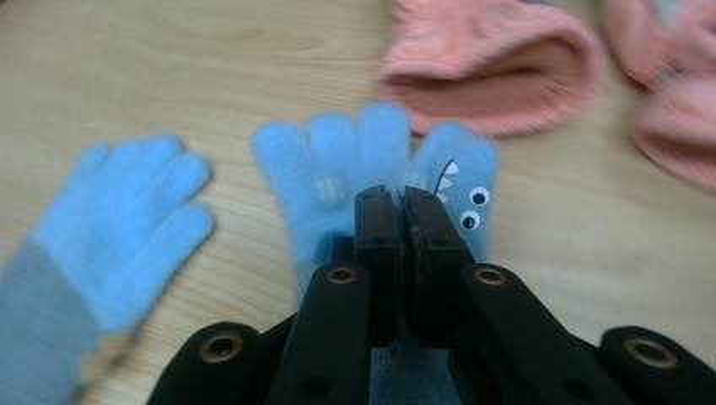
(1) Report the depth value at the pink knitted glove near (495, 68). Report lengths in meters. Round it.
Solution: 0.16
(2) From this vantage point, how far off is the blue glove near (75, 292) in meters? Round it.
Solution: 0.15
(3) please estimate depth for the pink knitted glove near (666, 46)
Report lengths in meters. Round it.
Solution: 0.17
